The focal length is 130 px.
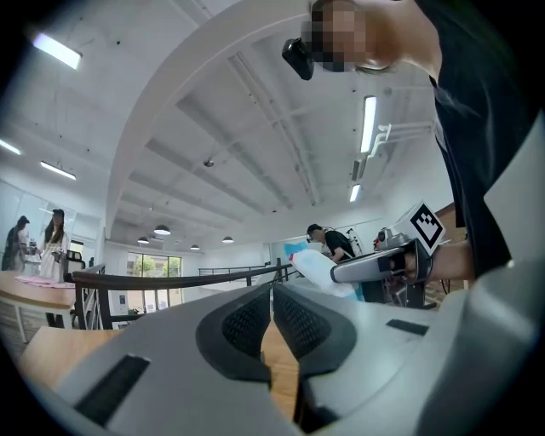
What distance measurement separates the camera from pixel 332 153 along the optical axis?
3003 mm

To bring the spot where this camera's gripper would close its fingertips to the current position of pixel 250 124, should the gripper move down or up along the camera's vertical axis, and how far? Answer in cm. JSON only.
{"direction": "up", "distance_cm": 197.7}

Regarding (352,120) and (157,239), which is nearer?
(352,120)

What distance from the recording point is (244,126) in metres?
2.29

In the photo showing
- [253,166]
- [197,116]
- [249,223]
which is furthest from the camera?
[249,223]

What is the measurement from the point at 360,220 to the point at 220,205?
6.16 metres

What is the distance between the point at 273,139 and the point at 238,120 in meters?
0.90

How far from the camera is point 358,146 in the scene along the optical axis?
8.827ft

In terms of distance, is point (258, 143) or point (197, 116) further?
point (258, 143)

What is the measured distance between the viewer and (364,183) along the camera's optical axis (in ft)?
12.60

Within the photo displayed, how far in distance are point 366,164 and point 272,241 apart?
508.6 cm

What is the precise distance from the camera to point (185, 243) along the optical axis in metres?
6.71

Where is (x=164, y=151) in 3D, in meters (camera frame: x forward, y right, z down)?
(2.434, -2.664, -1.688)

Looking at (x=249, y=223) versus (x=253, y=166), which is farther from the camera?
(x=249, y=223)

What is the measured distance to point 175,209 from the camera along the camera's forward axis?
4.88 meters

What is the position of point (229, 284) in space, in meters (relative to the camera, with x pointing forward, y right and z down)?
(6.742, -2.438, 3.811)

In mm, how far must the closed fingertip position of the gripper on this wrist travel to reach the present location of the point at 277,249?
6652

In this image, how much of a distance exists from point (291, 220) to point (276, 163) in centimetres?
338.2

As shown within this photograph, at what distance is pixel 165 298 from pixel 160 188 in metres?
6.33

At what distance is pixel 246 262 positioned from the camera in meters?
6.63

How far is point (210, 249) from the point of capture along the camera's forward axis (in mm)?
7403

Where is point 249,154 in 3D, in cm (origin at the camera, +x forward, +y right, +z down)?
(306.4, -58.3, -164.7)

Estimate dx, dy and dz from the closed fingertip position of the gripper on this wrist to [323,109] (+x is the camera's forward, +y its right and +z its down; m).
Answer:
(1.777, 0.952, -2.108)

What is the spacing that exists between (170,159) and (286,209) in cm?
518.2

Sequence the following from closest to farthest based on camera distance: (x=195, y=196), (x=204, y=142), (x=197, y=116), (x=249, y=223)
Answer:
(x=197, y=116), (x=204, y=142), (x=195, y=196), (x=249, y=223)

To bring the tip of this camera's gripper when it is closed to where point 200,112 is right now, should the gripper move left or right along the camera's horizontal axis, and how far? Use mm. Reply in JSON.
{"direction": "left", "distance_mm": 1348}

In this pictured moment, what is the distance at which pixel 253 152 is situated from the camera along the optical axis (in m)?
3.03
